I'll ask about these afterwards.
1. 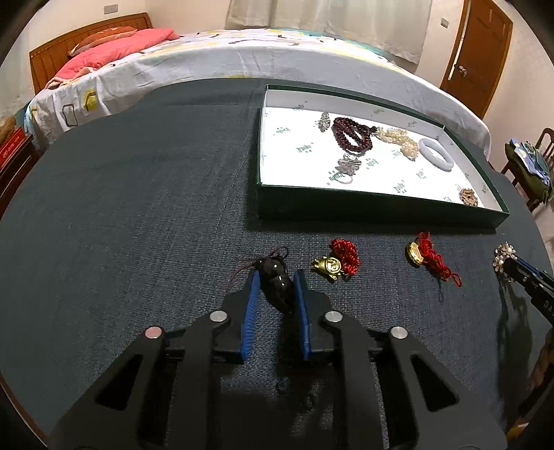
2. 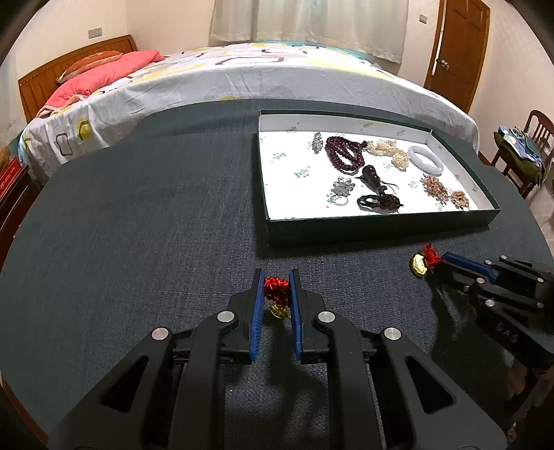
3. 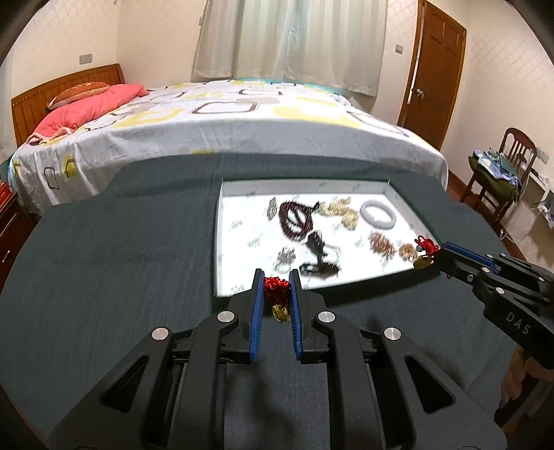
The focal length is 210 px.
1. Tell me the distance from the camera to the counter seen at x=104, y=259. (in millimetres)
225 mm
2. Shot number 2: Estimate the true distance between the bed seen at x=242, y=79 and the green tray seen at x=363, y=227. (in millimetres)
479 mm
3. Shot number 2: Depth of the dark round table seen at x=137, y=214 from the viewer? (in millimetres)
189 mm
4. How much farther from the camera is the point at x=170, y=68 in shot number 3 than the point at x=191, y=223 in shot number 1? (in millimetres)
1224 mm
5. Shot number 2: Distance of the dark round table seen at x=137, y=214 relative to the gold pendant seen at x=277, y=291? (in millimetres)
170 mm
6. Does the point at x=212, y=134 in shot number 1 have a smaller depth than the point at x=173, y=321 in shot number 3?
No
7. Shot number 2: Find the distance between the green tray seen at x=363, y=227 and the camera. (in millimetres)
159 mm
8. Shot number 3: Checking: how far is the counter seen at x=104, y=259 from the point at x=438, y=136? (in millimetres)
3006 mm
